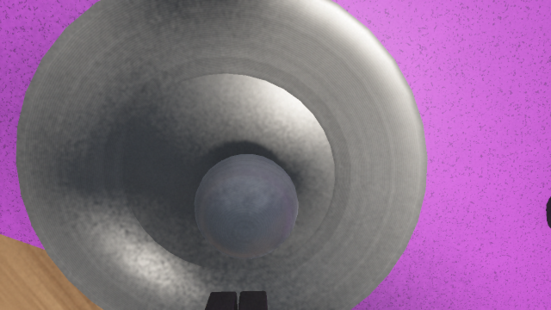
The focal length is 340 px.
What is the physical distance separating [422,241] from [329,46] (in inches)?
4.51

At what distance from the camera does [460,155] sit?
166 mm

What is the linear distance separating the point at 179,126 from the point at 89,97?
0.04 meters

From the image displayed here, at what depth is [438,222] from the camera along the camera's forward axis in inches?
7.01

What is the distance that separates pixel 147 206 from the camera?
16.5 centimetres

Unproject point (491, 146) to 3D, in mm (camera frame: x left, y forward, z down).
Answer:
(-104, 166, -4)

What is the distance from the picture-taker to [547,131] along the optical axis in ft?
0.54

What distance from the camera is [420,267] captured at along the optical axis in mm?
186

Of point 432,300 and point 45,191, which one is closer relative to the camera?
point 45,191

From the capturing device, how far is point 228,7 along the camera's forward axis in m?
0.13

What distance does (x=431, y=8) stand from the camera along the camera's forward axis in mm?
145

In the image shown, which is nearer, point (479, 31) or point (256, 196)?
point (256, 196)

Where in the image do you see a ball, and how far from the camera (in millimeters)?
(246, 206), 122 millimeters

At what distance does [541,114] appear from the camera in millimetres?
161

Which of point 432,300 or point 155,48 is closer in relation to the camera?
point 155,48

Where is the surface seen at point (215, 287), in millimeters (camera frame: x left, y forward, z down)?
(31, 177, 68)

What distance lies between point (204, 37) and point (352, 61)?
0.06 meters

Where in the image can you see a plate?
[202, 105]

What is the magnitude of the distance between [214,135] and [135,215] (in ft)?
0.19
